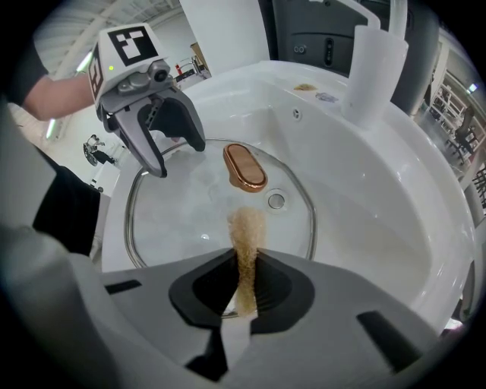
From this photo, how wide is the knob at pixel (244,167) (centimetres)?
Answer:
I'd say 3.9 centimetres.
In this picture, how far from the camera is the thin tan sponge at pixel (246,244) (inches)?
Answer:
The thin tan sponge at pixel (246,244) sits about 3.6 inches away.
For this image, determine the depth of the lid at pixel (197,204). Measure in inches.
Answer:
The camera is 11.1 inches from the lid at pixel (197,204).
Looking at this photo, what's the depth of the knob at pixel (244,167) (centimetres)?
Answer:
The depth is 12.5 centimetres.
